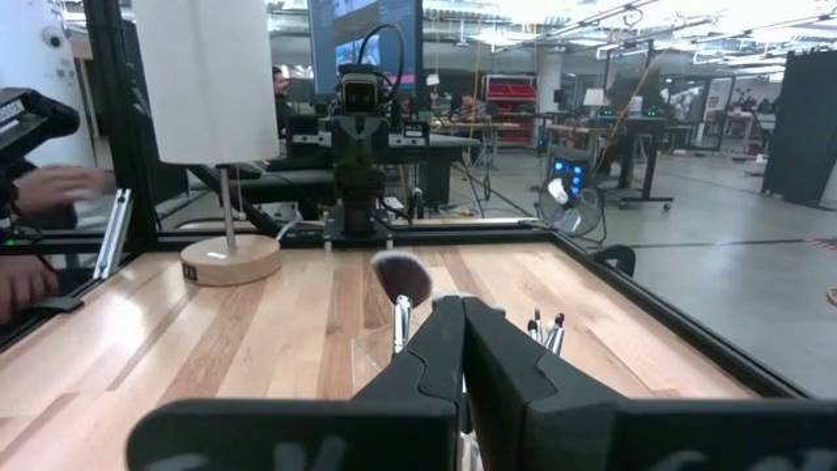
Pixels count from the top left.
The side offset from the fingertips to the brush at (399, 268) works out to 2.8 cm left.
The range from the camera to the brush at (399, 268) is 34.3 cm.
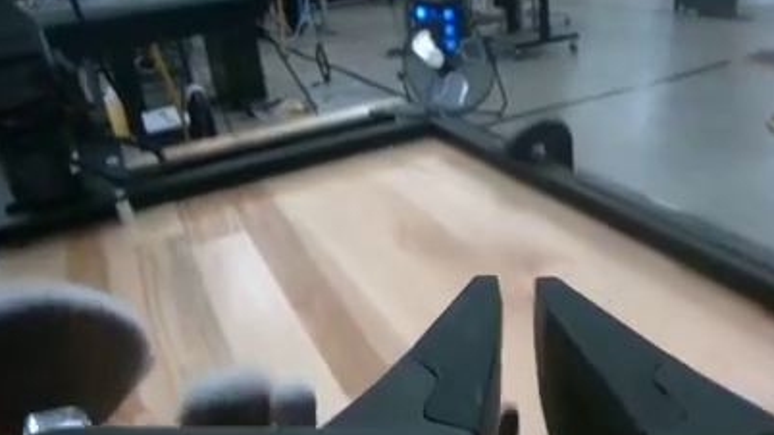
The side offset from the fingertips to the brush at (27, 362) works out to 12.7 cm left.
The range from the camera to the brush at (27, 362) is 16.9 cm.
